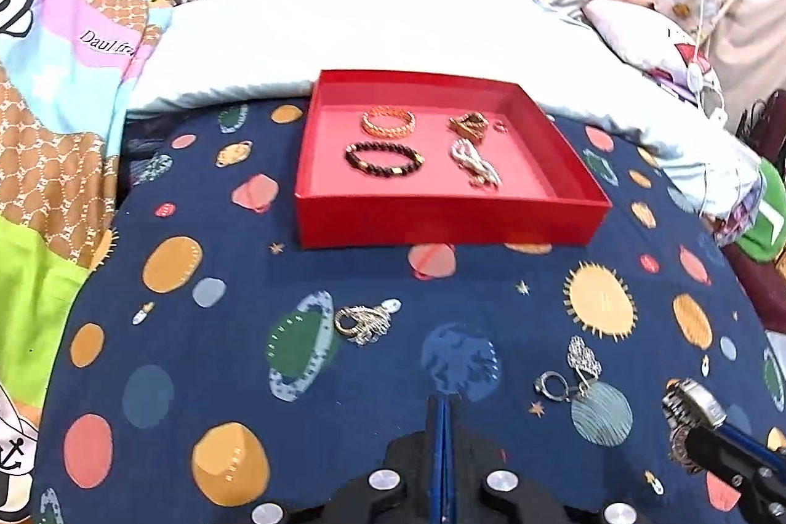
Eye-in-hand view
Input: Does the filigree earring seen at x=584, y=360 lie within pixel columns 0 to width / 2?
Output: no
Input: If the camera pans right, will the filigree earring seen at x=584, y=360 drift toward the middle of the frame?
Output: yes
